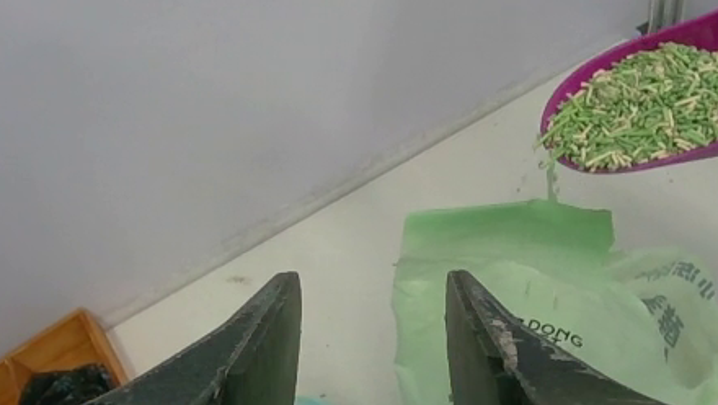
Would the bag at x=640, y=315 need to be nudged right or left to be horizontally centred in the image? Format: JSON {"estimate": "left"}
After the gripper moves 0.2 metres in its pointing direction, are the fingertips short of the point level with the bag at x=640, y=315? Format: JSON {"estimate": false}
